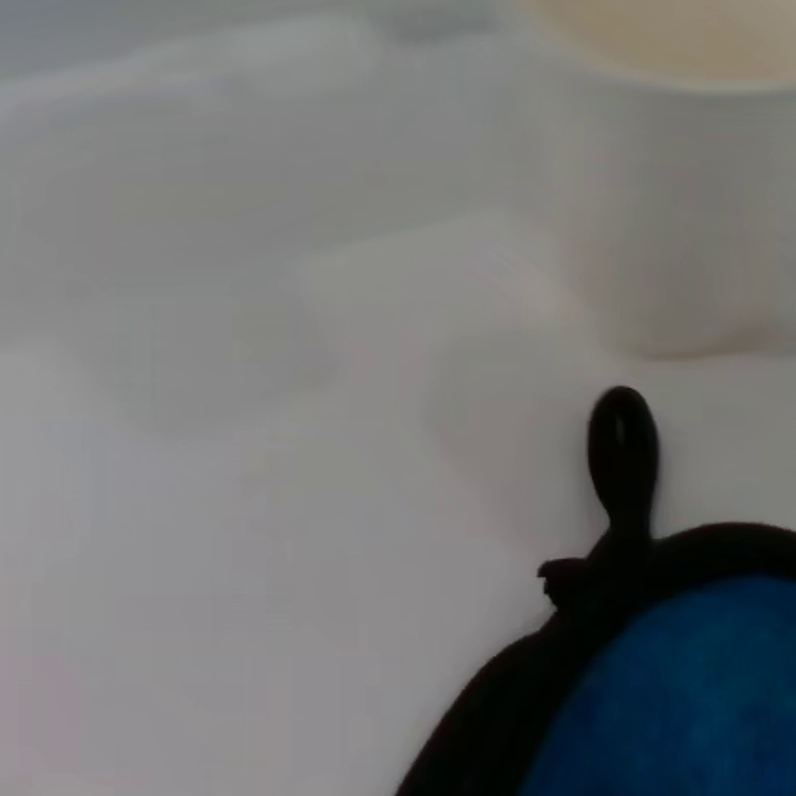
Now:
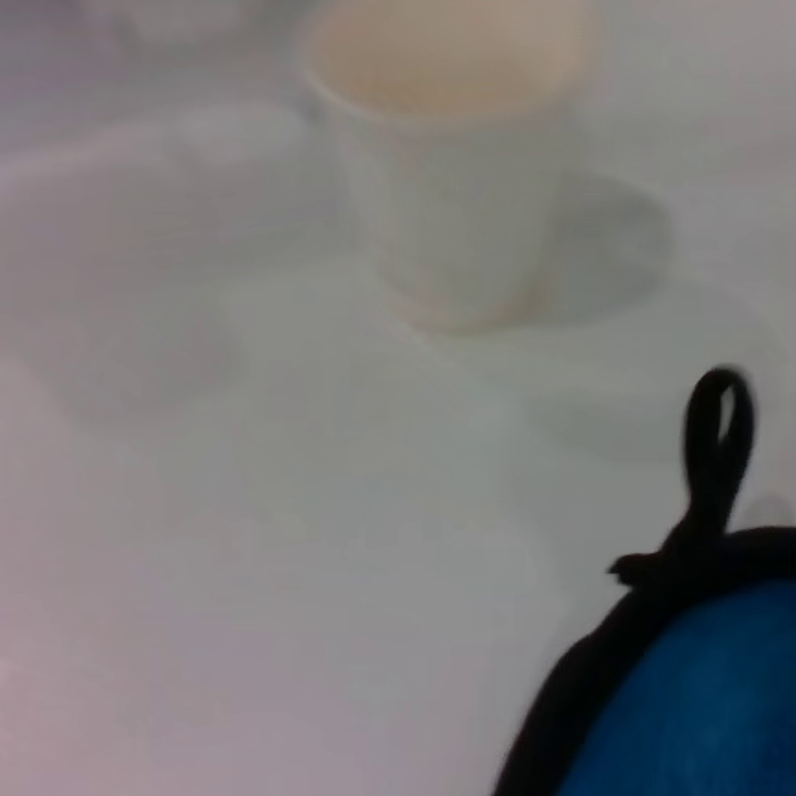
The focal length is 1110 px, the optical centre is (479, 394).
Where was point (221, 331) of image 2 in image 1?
[454, 351]
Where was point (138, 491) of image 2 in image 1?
[368, 576]
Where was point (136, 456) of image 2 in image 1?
[360, 524]
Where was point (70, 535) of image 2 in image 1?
[283, 637]
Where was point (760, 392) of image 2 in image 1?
out of view
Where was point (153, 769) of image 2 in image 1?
out of view
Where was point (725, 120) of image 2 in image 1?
out of view
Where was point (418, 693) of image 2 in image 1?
out of view
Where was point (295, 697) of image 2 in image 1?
out of view
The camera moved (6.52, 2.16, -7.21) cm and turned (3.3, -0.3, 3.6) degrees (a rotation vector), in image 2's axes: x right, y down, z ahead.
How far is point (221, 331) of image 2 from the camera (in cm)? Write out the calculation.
Same point in image 1: (454, 351)
Lens distortion: small
Corrected for the turn = (454, 351) rotated by (-3.3, 0.3, -3.6) degrees = (459, 416)
Shift in x = 459 - 221 = 238 px
Pixels from centre = 459 - 479 = -20 px
Depth = (focal length * move right - pixels from centre * move ahead) / shift = (1110 * 6.52 - (-20) * (-7.21)) / 238 = (7237.2 - 144.2) / 238 = 7093 / 238 = 29.8 cm
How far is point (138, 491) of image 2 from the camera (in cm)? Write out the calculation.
Same point in image 1: (368, 576)
Lens distortion: small
Corrected for the turn = (368, 576) rotated by (-3.3, 0.3, -3.6) degrees = (386, 649)
Shift in x = 386 - 138 = 248 px
Pixels from centre = 386 - 479 = -93 px
Depth = (focal length * move right - pixels from centre * move ahead) / shift = (1110 * 6.52 - (-93) * (-7.21)) / 248 = (7237.2 - 670.53) / 248 = 6566.67 / 248 = 26.5 cm
